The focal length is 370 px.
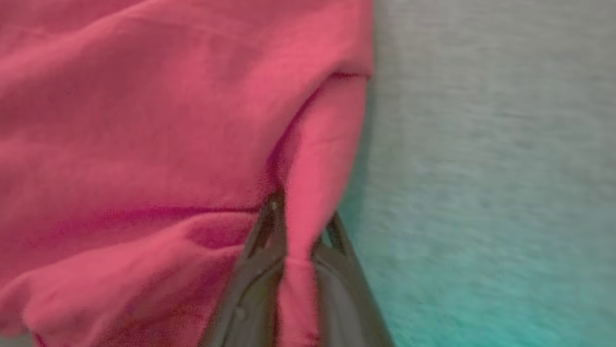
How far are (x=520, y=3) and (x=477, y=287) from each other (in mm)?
102

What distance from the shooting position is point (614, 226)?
0.10m

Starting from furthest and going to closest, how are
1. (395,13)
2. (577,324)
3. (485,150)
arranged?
(395,13) → (485,150) → (577,324)

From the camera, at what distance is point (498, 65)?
0.12 metres

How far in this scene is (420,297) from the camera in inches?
3.83

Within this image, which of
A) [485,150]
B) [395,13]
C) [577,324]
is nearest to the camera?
[577,324]

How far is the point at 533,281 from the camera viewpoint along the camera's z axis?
9.4 centimetres

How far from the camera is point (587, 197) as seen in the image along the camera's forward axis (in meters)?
0.10

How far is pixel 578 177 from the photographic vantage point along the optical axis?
10.2 centimetres

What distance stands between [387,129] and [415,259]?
0.04 m

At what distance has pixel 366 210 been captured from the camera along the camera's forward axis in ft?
0.36

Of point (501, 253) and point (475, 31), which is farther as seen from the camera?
point (475, 31)

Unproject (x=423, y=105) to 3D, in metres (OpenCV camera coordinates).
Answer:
(0.037, -0.022, 0.120)

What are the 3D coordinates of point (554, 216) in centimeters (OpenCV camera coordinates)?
(6.5, 1.1, 9.9)

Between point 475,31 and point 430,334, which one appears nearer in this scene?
point 430,334

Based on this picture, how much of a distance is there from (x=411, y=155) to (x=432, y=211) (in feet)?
0.06

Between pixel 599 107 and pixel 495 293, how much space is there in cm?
6.4

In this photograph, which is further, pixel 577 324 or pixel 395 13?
pixel 395 13

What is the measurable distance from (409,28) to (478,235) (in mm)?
79

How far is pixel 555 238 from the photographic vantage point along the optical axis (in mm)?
97

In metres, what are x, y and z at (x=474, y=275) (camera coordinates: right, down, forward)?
(0.043, 0.026, 0.097)

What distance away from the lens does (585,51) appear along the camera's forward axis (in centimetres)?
11.8

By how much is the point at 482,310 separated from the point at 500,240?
0.062ft
